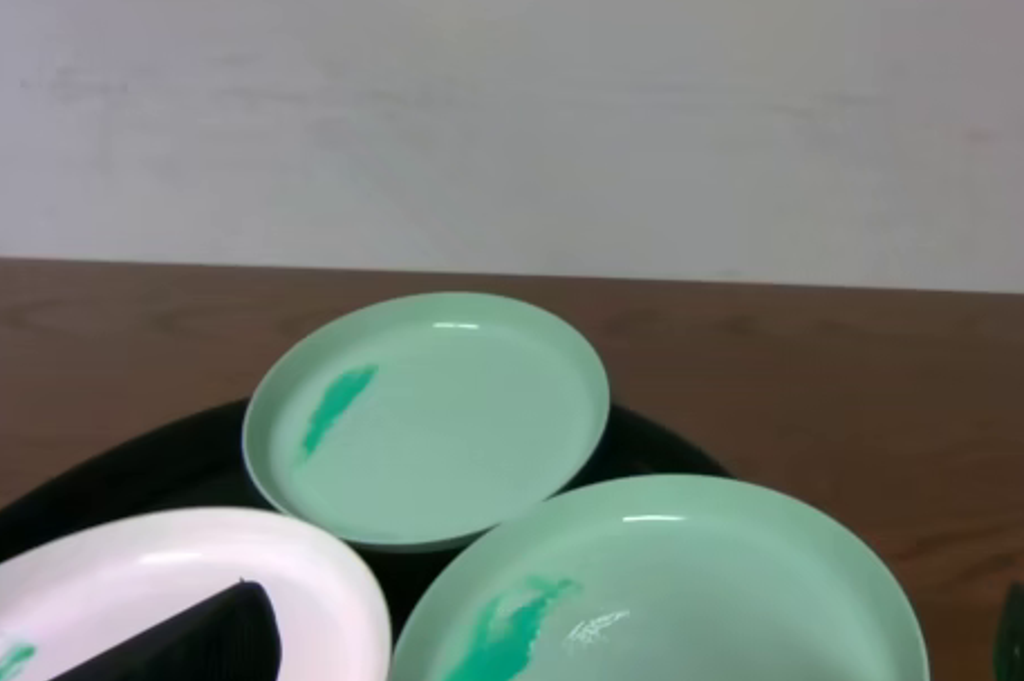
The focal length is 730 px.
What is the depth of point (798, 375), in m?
0.473
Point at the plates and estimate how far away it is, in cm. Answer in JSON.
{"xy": [431, 417], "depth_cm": 39.0}
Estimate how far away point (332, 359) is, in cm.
41.0
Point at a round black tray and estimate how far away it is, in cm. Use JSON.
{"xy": [117, 493], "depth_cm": 34.8}
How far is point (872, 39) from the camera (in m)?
0.496
